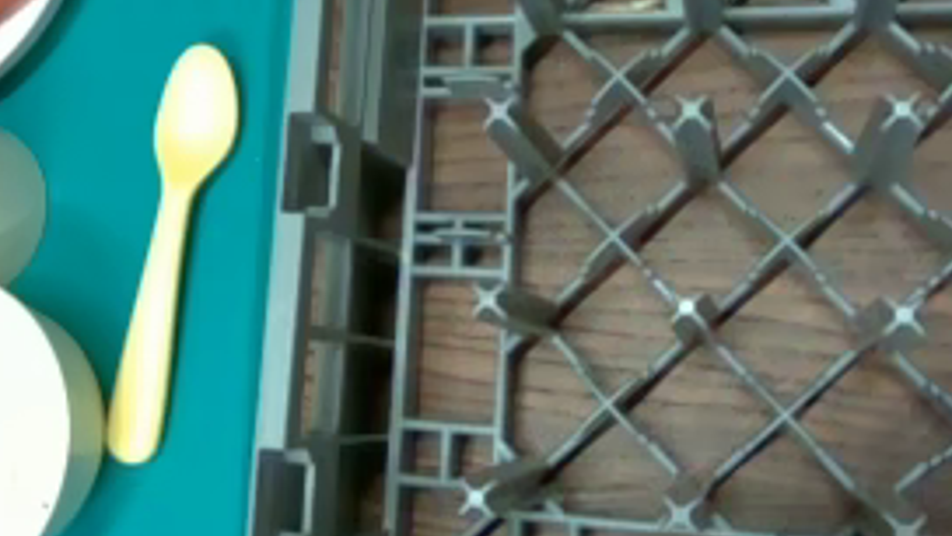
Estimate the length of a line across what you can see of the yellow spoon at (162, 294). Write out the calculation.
Real size ≈ 15.9 cm
Endpoints: (130, 459), (212, 47)
Apparent size = sqrt((212 - 130)^2 + (459 - 47)^2) = 420 px
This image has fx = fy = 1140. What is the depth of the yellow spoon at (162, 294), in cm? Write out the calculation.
Depth = focal length * real size / apparent size = 1140 * 15.9 / 420 = 43.2 cm
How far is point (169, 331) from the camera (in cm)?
43.1
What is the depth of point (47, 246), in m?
0.461
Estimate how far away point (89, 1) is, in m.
0.477
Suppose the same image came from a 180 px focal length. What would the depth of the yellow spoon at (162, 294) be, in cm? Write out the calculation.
Depth = focal length * real size / apparent size = 180 * 15.9 / 420 = 6.8 cm
